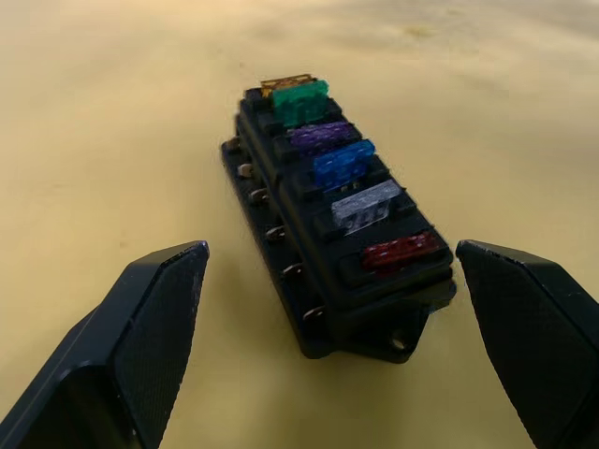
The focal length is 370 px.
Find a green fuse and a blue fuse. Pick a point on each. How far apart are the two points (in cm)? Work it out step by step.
Green fuse: at (300, 105), depth ≈ 13.7 cm
Blue fuse: at (340, 167), depth ≈ 11.6 cm
Difference in the image plane ≈ 2.9 cm
Depth difference = 13.7 − 11.6 = 2.1 cm
Total distance = √(difference in the image plane² + depth difference²) = √(2.9² + 2.1²) = 3.6 cm
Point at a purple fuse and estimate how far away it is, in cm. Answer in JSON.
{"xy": [313, 139], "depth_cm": 12.5}
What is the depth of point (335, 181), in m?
0.117
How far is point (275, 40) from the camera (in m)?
0.233
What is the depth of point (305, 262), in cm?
10.7
